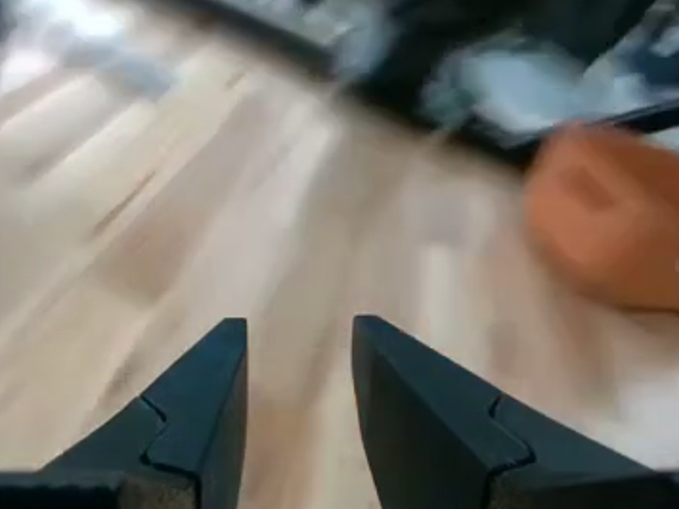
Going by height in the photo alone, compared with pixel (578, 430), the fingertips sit higher.
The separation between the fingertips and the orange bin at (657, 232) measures 38 cm.
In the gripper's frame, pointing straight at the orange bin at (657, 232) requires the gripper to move down.
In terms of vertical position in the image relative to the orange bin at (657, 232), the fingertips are further down.
